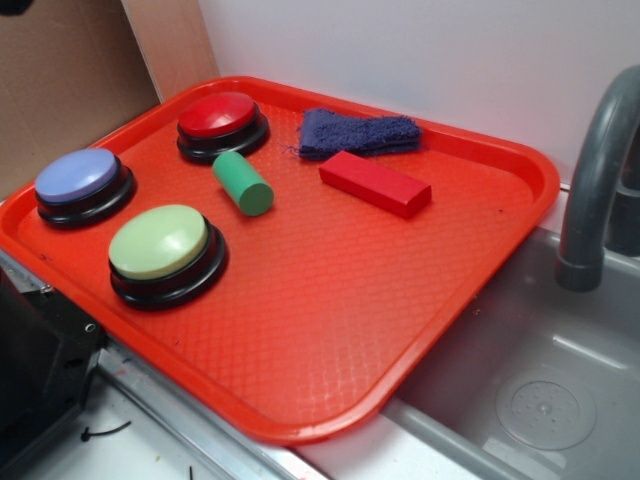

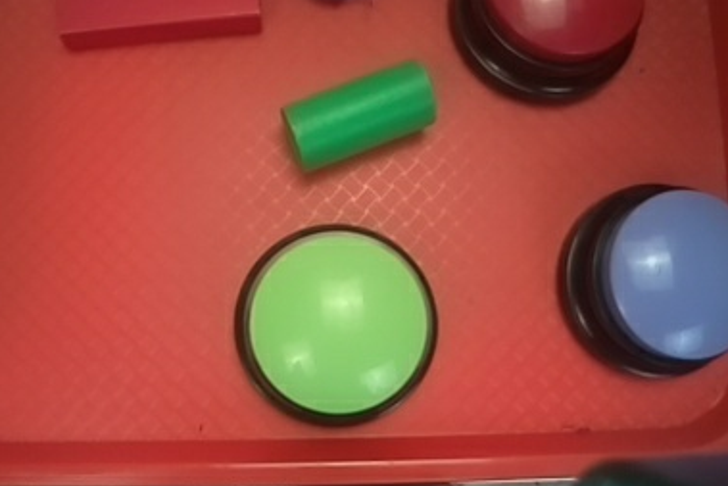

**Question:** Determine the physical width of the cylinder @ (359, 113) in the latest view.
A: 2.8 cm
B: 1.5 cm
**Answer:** A

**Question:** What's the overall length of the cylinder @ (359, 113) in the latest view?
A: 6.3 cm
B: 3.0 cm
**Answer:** A

